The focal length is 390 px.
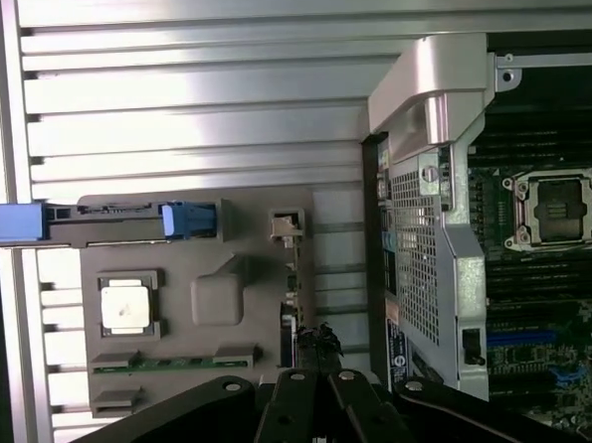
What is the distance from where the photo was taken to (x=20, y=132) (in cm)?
36.6

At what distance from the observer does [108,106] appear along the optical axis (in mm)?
370

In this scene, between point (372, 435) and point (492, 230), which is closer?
point (372, 435)

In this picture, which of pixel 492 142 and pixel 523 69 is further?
pixel 492 142

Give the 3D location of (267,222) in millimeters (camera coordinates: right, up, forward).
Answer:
(-27, -1, 371)

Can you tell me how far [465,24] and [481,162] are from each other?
135 mm

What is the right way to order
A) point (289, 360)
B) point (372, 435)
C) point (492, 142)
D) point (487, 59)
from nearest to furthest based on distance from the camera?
point (372, 435) < point (487, 59) < point (289, 360) < point (492, 142)

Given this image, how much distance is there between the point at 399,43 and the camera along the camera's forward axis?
37.3 cm

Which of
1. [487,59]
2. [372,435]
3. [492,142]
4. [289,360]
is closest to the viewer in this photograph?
[372,435]

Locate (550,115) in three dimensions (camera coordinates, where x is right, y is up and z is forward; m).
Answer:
(0.234, 0.097, 0.357)

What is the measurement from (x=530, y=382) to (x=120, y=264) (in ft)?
1.320

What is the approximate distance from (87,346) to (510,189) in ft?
1.385

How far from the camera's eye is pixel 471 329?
21.0 centimetres

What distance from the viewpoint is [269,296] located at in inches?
14.61

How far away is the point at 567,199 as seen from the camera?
360 millimetres

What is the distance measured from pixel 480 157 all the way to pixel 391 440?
1.100 feet

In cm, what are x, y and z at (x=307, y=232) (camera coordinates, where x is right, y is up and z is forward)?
(1.1, -1.1, 37.3)

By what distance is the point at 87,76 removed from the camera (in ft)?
1.212

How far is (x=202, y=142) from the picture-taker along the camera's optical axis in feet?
1.222

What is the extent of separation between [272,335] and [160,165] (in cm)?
19.3

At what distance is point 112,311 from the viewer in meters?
0.349

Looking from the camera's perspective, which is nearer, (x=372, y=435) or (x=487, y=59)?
(x=372, y=435)

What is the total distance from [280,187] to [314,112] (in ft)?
0.257
